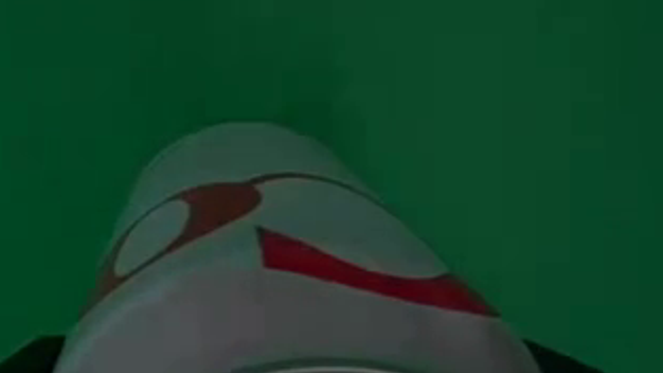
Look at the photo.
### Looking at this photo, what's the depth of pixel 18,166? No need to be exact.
21 cm.

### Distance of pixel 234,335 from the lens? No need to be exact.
7 cm.

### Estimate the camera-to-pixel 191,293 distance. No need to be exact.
8 cm.

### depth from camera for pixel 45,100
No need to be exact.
21 cm.

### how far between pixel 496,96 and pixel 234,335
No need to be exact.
18 cm.

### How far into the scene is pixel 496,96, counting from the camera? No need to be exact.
23 cm.

